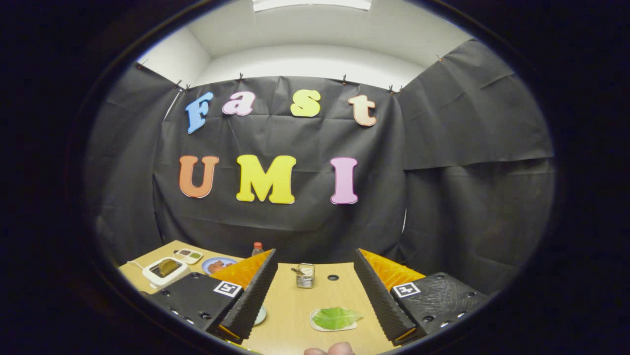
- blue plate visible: yep
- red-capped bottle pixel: (258, 248)
